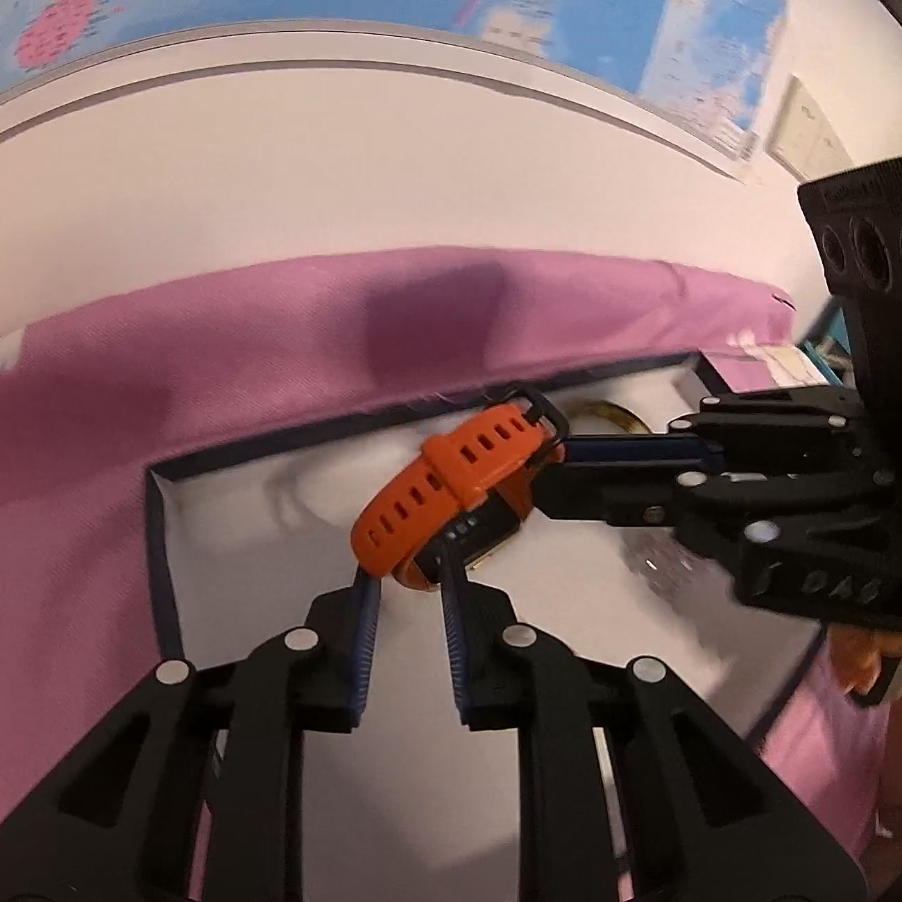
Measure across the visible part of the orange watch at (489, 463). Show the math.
Real size ≈ 6.2 cm
Endpoints: (392, 573), (547, 399)
Apparent size = √((547 − 392)² + (573 − 399)²) = 233 px
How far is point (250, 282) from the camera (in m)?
0.173
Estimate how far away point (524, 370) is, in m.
0.261
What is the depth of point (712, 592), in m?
0.161
